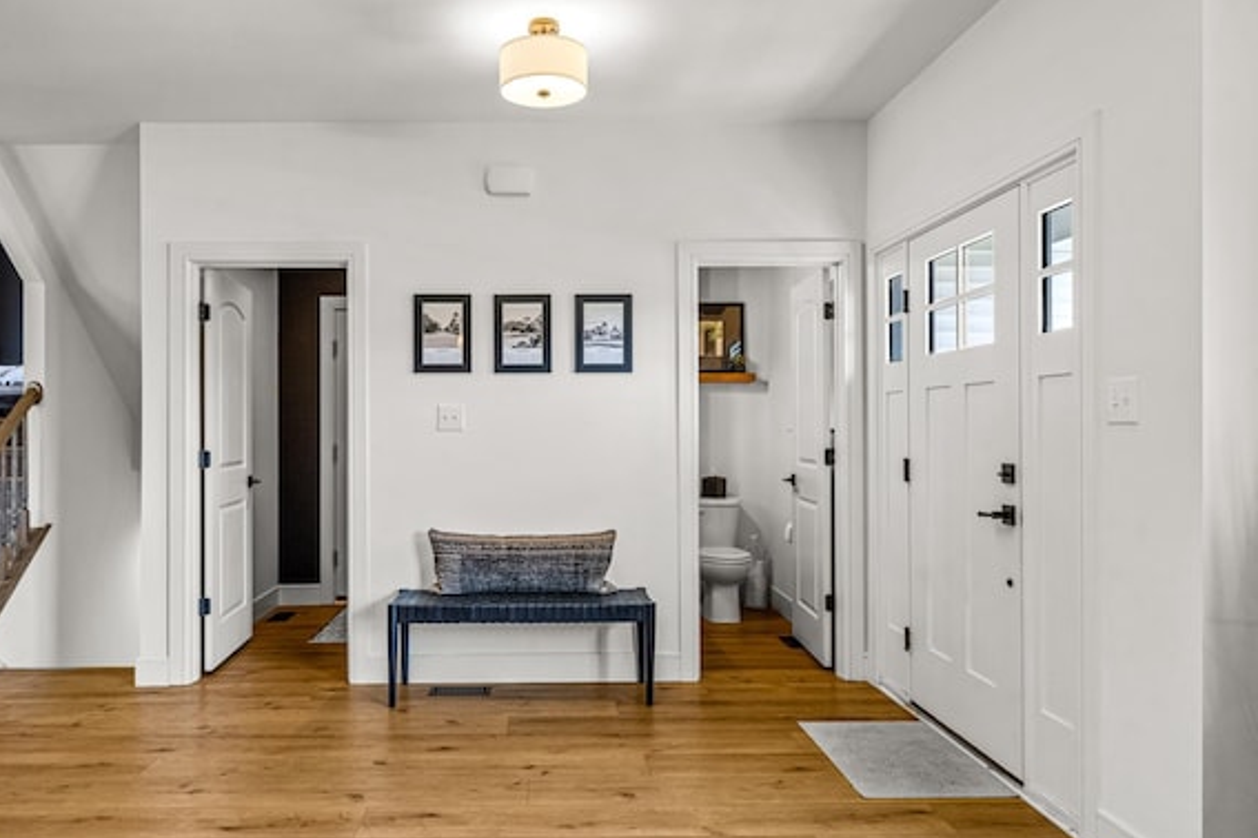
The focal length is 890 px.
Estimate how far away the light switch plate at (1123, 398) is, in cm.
225.0
